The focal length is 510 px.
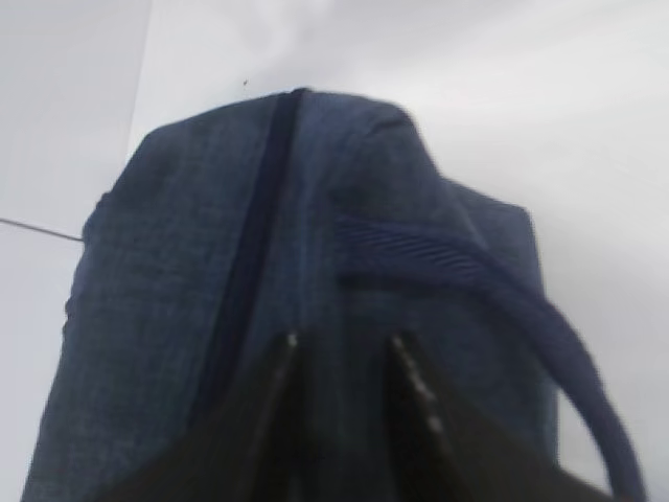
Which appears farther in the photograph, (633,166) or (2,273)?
(2,273)

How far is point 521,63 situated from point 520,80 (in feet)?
0.033

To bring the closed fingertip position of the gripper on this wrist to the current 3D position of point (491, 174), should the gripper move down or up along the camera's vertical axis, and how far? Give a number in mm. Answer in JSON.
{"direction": "up", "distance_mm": 68}

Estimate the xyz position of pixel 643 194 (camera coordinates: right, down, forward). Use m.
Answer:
(0.138, -0.018, 0.231)

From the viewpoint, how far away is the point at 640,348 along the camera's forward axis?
21.6 centimetres

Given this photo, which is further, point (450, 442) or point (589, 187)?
point (589, 187)

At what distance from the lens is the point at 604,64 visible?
0.842 ft

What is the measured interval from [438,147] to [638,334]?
0.141 m

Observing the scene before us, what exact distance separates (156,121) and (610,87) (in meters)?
0.392

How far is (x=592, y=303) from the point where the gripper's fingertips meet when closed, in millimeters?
159

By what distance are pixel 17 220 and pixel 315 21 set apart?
0.324 meters

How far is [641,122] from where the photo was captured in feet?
0.787

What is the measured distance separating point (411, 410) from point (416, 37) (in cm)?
29.0

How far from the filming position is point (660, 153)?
232 millimetres

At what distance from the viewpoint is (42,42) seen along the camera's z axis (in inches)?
19.21

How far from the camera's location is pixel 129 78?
1.757 feet

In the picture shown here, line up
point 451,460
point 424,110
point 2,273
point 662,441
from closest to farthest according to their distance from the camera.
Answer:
point 451,460 < point 662,441 < point 424,110 < point 2,273

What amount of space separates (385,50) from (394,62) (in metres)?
0.014

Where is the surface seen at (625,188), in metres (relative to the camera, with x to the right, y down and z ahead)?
(0.132, -0.021, 0.236)

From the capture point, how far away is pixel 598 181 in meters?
0.244

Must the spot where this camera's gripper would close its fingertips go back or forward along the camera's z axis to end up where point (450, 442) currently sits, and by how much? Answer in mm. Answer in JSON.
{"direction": "back", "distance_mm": 42}

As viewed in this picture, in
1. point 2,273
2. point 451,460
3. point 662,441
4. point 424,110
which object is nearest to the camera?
point 451,460

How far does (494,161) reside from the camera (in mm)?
277

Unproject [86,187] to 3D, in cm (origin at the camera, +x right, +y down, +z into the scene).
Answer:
(-24.2, -4.6, 50.4)

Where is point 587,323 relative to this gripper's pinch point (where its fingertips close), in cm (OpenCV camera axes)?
(11.0, 0.4, 11.1)

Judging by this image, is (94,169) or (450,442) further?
(94,169)

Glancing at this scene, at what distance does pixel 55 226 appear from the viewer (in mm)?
491
